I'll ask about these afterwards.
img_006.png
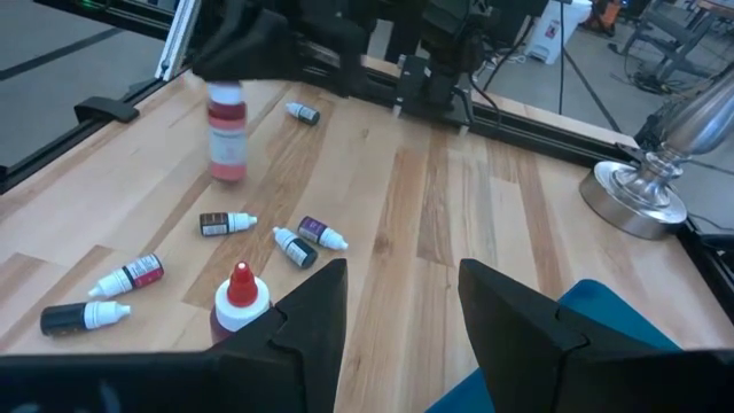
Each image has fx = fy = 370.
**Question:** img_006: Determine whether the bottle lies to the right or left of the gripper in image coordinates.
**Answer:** Left

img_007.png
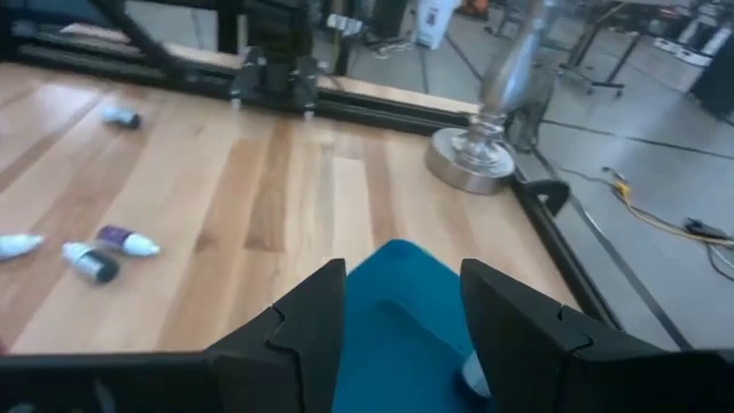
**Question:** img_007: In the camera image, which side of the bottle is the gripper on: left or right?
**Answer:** Right

